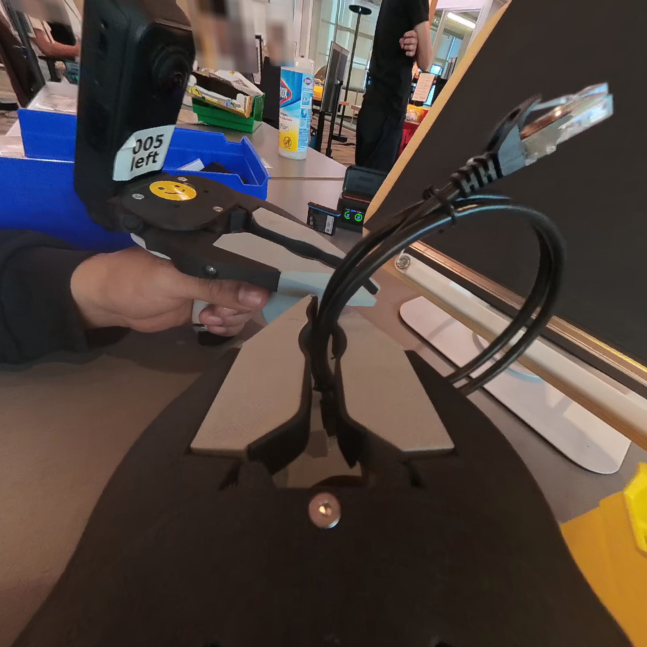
When the dark sleeve @ 31,297 and the surface at 276,404 are compared by camera distance, the farther is the dark sleeve @ 31,297.
Comparing the white wipes canister @ 296,108 with the surface at 556,262, the object at greater depth is the white wipes canister @ 296,108.
Of the surface at 394,61 and the blue bin @ 217,154, the one nearer the lens is the blue bin @ 217,154.
The depth gap between the surface at 613,77 and the farther surface at 603,454 is 5.0 cm.
The z-distance from the camera to the surface at 106,273 is 18.6 cm.
Seen from the camera, the surface at 479,320 lies at a depth of 18.3 cm.
